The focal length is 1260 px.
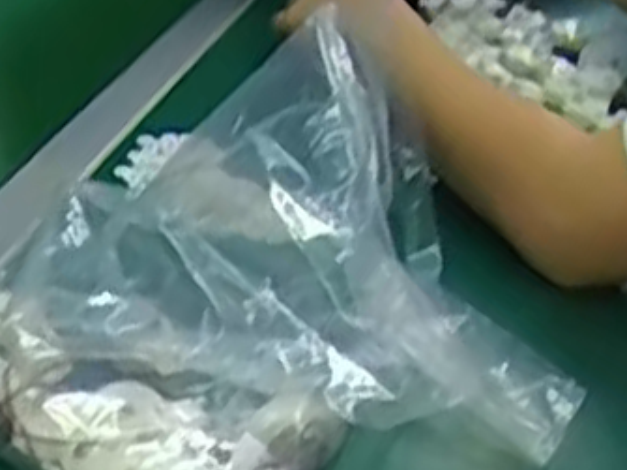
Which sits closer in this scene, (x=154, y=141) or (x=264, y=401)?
(x=264, y=401)

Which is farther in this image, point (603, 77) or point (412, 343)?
point (603, 77)

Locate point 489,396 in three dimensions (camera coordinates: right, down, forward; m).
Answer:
(0.083, 0.076, 0.588)

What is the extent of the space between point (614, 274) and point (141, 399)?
1.040 feet

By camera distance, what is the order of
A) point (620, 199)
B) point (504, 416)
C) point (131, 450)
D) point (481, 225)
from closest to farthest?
point (131, 450) < point (504, 416) < point (620, 199) < point (481, 225)

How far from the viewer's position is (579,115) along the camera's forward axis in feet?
2.936

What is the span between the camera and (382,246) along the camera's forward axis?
59.1 centimetres

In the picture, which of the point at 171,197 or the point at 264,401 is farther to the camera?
the point at 171,197

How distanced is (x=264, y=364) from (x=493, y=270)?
215 millimetres

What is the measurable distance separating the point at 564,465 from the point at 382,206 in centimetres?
14.8

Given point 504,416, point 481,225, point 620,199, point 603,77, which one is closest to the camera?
point 504,416

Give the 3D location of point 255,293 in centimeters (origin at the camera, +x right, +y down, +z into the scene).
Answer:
(-2.5, 2.5, 54.0)

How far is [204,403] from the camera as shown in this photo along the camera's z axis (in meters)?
0.557

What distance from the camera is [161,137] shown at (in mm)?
815

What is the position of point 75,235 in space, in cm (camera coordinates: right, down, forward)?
(-11.0, 0.0, 58.5)

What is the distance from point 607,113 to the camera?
881 millimetres

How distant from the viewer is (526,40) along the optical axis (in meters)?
0.994

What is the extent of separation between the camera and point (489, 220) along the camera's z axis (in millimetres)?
785

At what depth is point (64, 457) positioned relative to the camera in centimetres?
52.1

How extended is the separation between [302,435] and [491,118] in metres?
0.276

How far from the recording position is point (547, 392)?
59.6 cm

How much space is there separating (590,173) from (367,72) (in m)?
0.159
